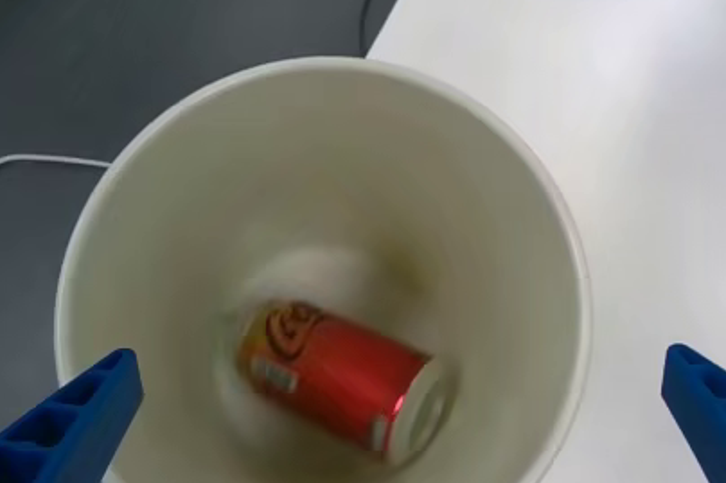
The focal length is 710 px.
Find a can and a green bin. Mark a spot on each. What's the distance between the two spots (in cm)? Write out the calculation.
Can: pixel (340, 379), depth ~ 36.7 cm
Green bin: pixel (520, 182), depth ~ 31.8 cm
Gap across the image ~ 13.4 cm
Depth gap = 36.7 - 31.8 = 4.9 cm
Distance = sqrt(gap across the image**2 + depth gap**2) = sqrt(13.4**2 + 4.9**2) = 14.3 cm
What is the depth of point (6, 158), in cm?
131.1
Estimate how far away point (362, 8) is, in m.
1.472
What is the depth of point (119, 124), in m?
1.353
